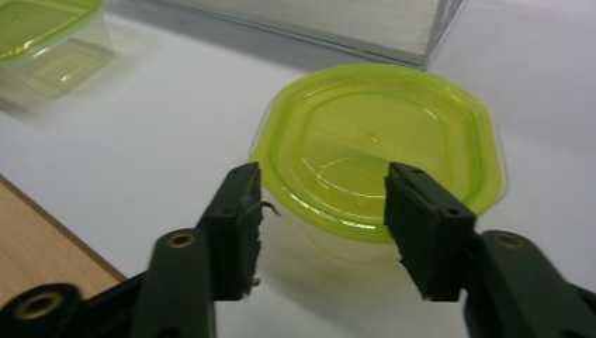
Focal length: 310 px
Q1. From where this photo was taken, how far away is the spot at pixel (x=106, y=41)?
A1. About 317 mm.

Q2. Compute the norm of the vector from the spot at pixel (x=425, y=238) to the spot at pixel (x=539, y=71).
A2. Somewhere around 254 mm.

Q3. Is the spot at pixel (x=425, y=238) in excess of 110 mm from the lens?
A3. Nope.

